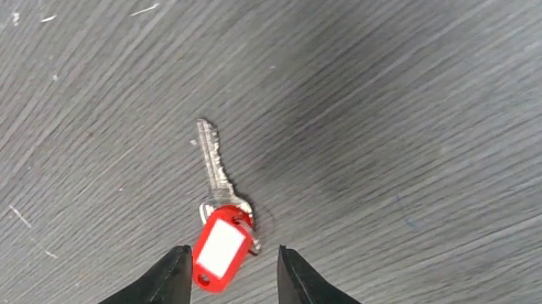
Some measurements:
Find: distance between gripper tips and the red-tagged key. Reply in plain English. -> The distance separating the red-tagged key from the fingertips is 0.040 m.
